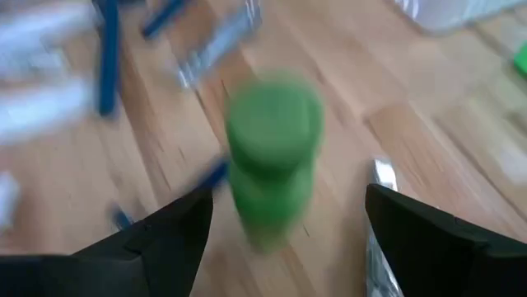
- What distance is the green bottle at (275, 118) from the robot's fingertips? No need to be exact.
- ~6 cm.
